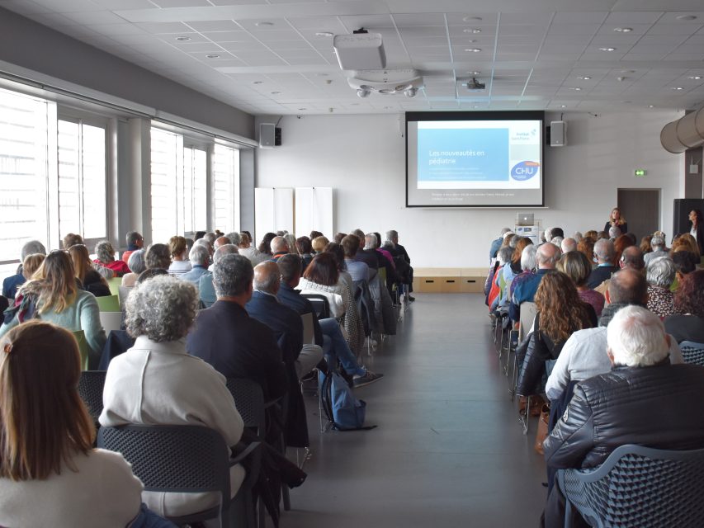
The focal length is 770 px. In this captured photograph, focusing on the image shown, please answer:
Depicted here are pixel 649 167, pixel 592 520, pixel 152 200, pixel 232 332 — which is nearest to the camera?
pixel 592 520

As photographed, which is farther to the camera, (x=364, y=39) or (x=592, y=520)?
(x=364, y=39)

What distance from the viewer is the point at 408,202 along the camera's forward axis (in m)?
16.7

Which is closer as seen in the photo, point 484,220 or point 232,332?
point 232,332

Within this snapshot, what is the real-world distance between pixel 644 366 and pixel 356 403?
10.5ft

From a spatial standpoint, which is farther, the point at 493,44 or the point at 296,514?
the point at 493,44

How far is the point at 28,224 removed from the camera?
984cm

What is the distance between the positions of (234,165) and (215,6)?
32.1ft

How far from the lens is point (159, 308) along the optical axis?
2755mm

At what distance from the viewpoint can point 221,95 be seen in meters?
14.6

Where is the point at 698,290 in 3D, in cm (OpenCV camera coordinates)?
(182, 14, 387)

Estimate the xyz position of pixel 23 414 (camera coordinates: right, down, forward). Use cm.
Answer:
(-70, 32, 170)

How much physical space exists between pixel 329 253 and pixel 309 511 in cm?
286

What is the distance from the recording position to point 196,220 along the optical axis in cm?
1570

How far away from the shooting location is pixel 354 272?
26.4 ft

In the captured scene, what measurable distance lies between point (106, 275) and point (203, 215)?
8998 mm

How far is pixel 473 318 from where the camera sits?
11.0m

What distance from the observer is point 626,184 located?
54.3 ft

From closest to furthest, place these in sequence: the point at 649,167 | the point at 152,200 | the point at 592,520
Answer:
the point at 592,520
the point at 152,200
the point at 649,167

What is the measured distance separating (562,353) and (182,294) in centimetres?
178

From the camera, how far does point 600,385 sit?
2.48 m

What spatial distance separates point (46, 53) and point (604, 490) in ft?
28.0

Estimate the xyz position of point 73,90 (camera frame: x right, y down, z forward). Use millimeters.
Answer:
(-3314, -2083, 9526)
